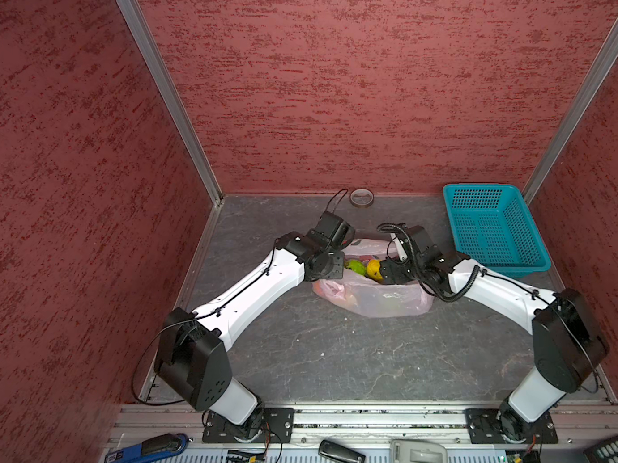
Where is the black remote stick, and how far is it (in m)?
(330, 449), 0.687 m
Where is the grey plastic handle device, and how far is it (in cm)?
(422, 456), 69.4 cm
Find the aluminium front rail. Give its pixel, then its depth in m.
(341, 425), 0.765 m
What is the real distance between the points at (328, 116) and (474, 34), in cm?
45.3
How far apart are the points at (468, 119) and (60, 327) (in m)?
1.134
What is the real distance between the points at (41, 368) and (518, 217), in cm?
124.6
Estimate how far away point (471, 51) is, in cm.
86.0
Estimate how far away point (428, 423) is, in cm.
76.6
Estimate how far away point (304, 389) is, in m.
0.807
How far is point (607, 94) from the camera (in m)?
0.888
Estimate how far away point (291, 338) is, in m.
0.887
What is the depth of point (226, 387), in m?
0.485
